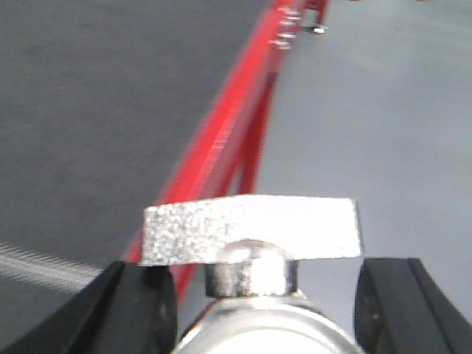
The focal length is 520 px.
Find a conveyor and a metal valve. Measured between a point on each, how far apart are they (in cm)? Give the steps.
Conveyor: at (90, 51), depth: about 73.4 cm
Metal valve: at (252, 231), depth: about 11.1 cm
Gap in the image plane: about 27.5 cm
Depth gap = 73.4 - 11.1 = 62.3 cm
Distance = sqrt(gap in the image plane^2 + depth gap^2) = sqrt(27.5^2 + 62.3^2) = 68.1 cm
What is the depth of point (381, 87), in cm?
203.4
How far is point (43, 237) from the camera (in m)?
0.470
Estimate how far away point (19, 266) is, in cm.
43.7
